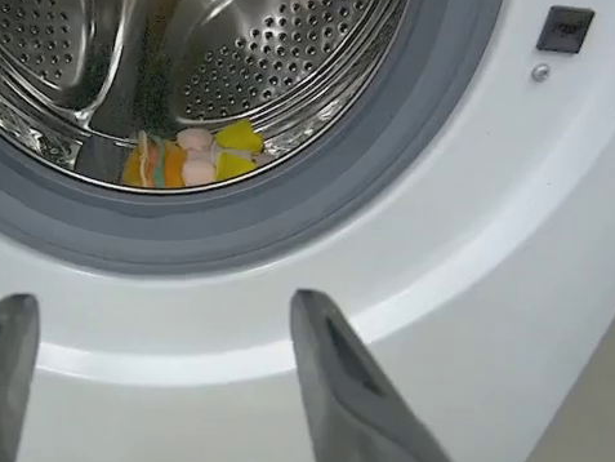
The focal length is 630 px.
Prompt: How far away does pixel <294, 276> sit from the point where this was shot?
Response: 41.3 cm

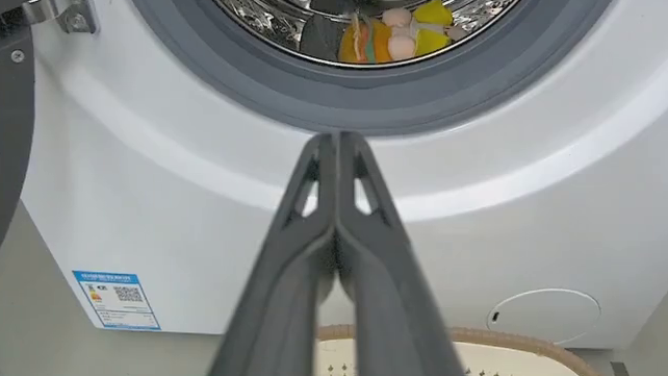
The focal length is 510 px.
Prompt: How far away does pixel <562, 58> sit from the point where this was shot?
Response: 35.4 cm

